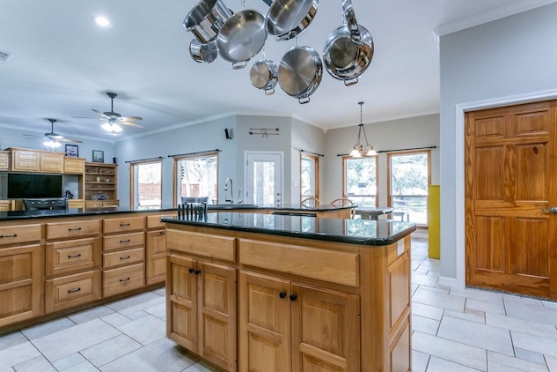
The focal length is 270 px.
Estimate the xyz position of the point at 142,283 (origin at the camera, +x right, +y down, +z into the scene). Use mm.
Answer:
(-1517, 1088, 3046)

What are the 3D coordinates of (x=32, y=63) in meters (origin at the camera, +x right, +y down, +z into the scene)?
(-3.27, -1.63, 3.61)

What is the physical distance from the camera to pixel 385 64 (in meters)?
3.77

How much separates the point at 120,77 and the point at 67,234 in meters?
2.66

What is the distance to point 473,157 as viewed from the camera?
9.74ft

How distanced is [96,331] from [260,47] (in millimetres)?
2530

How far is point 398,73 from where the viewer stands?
4.06 meters

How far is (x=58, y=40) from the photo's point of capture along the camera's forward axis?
3114mm

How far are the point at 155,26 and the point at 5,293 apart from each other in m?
2.77

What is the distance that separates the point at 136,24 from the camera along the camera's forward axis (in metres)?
2.83

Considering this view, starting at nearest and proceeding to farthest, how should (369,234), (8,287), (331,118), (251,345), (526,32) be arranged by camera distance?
(369,234) → (251,345) → (8,287) → (526,32) → (331,118)

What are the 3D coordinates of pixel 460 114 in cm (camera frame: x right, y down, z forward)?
(200, -79, 299)

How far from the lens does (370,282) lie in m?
1.12

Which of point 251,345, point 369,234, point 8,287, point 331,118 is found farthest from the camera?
point 331,118

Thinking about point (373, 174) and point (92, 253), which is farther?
point (373, 174)

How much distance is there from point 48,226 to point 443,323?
3490 millimetres

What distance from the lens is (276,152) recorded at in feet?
19.8

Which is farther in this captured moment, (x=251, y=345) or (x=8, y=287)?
(x=8, y=287)

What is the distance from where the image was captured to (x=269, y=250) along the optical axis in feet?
4.62

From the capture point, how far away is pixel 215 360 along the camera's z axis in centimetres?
164

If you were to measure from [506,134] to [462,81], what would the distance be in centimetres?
72

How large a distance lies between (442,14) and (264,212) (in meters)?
3.06

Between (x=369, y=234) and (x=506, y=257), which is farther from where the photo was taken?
(x=506, y=257)
